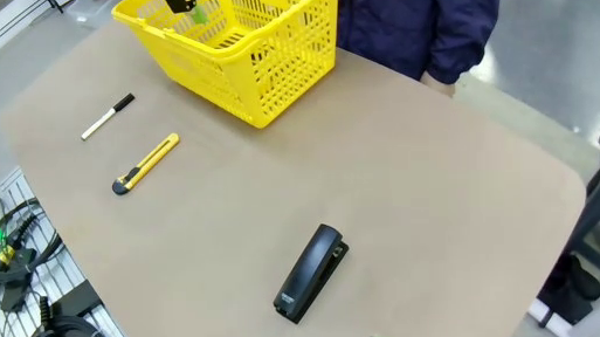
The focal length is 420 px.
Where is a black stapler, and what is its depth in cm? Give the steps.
Location: (326, 248)
Endpoints: (282, 315), (337, 232)
Span in the image = √((337 - 282)² + (315 - 232)²) = 100 px
Real span ≈ 11.5 cm
Depth = focal length · real span / span in the image = 420 · 11.5 / 100 = 48.3 cm
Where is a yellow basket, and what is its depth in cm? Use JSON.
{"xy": [263, 46], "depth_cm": 53.6}
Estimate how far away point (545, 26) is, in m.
1.846
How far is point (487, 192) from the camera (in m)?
0.509
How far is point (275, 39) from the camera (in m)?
0.540
